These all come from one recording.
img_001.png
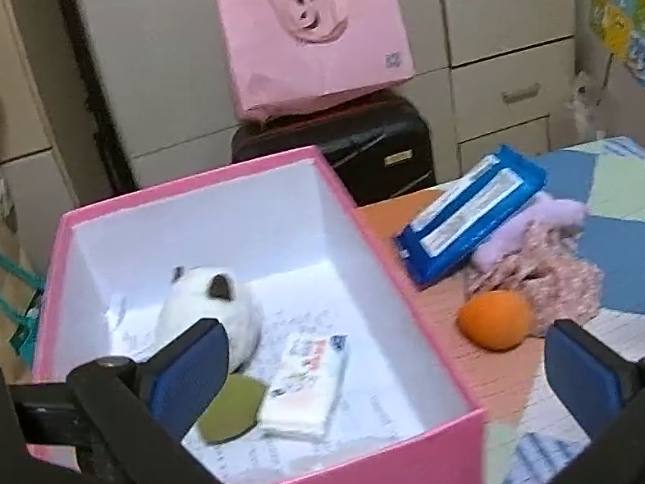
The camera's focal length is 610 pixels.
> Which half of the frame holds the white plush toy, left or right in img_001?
left
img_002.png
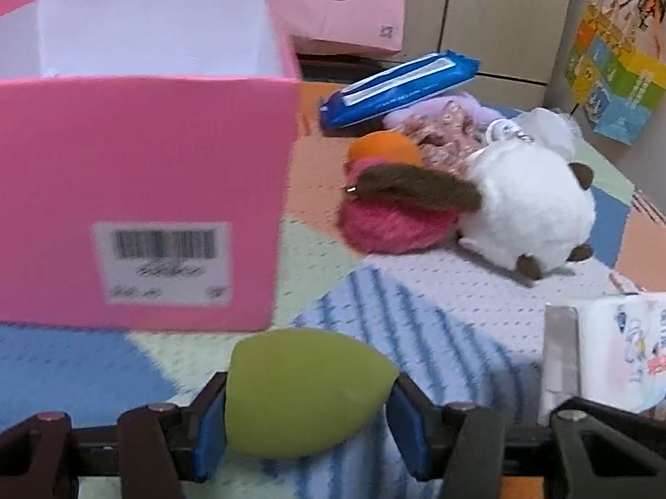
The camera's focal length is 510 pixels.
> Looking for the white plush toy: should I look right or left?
right
